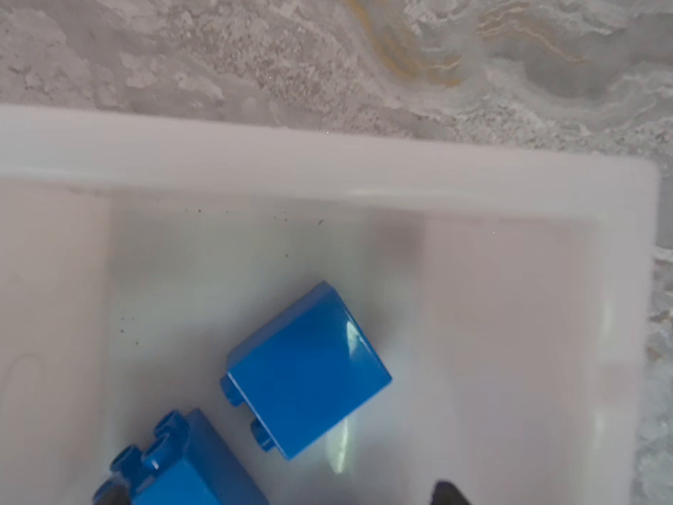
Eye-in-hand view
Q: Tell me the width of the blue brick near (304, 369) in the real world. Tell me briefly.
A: Approximately 3.8 cm.
